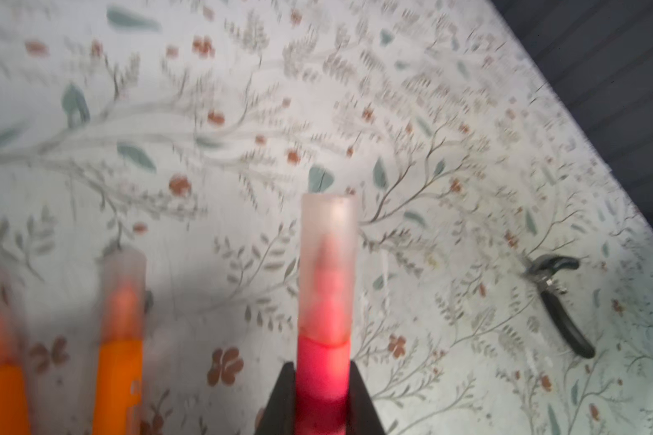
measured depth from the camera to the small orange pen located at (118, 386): 0.106m
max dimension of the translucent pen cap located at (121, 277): 0.041m
